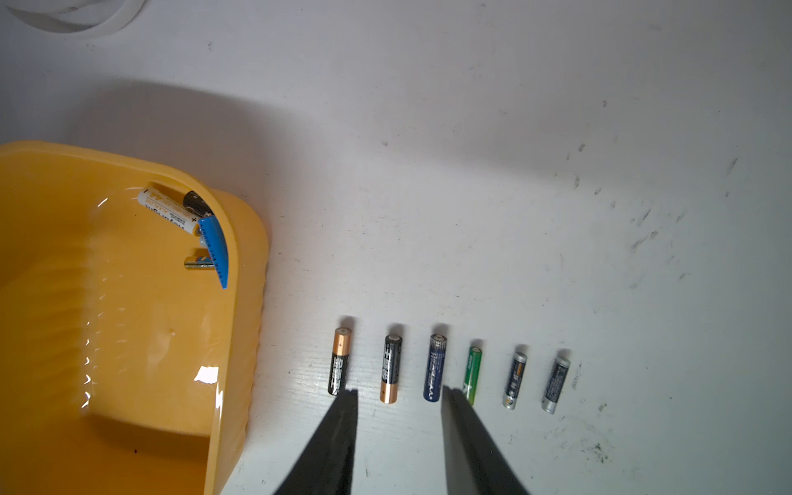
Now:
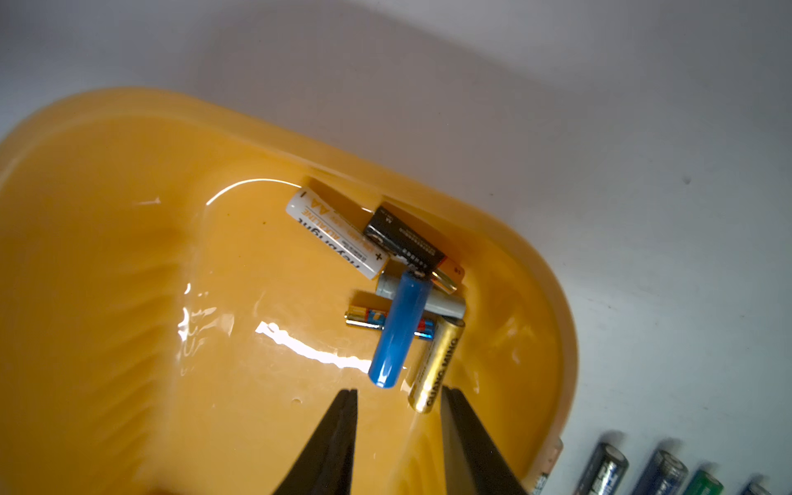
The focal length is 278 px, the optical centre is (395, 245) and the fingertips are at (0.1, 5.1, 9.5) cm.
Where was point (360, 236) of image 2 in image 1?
[181, 209]
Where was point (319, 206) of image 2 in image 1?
[155, 195]
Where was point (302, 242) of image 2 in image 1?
[156, 222]
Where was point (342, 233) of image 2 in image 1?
[169, 209]
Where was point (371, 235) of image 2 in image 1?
[188, 207]
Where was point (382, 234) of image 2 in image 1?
[192, 206]
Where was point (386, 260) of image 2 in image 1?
[198, 221]
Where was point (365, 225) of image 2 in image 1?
[183, 202]
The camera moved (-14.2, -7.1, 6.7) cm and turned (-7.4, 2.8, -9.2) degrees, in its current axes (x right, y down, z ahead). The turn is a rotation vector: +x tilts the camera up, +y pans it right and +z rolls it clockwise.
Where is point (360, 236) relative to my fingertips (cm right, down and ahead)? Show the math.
Match in image 1: (181, 209)
Lens distortion: small
Without the rotation = (181, 209) rotated by (7.4, -2.8, 9.2) degrees = (163, 132)
Shift in x = 163 − 360 = -197 px
Pixels from centre = 163 − 395 = -232 px
Depth = (focal length × move right − pixels from centre × move ahead) ÷ shift = (278 × (-14.2) − (-232) × 6.7) ÷ (-197) = (-3947.6 − (-1554.4)) ÷ (-197) = -2393.2 ÷ (-197) = 12.1 cm
Right of the camera = (x − centre x) × depth ÷ focal length = (360 − 395) × 12.1 ÷ 278 = -1.5 cm
Down from the camera = (y − centre y) × depth ÷ focal length = (236 − 245) × 12.1 ÷ 278 = -0.4 cm
Offset = (right, down, depth) − fingertips = (-1.5, -0.4, 12.1) − (0.1, 5.1, 9.5) = (-1.6, -5.5, 2.6) cm
If I closed now, would that point be between the fingertips? no
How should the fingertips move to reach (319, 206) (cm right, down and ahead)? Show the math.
Match in image 1: (155, 195)
Lens distortion: small
Without the rotation = (155, 195) rotated by (7.4, -2.8, 9.2) degrees = (134, 111)
Shift in x = 134 − 319 = -185 px
Pixels from centre = 134 − 395 = -261 px
Depth = (focal length × move right − pixels from centre × move ahead) ÷ shift = (278 × (-14.2) − (-261) × 6.7) ÷ (-185) = (-3947.6 − (-1748.7)) ÷ (-185) = -2198.9 ÷ (-185) = 11.9 cm
Right of the camera = (x − centre x) × depth ÷ focal length = (319 − 395) × 11.9 ÷ 278 = -3.3 cm
Down from the camera = (y − centre y) × depth ÷ focal length = (206 − 245) × 11.9 ÷ 278 = -1.7 cm
Offset = (right, down, depth) − fingertips = (-3.3, -1.7, 11.9) − (0.1, 5.1, 9.5) = (-3.4, -6.8, 2.4) cm
If I closed now, would that point be between the fingertips? no
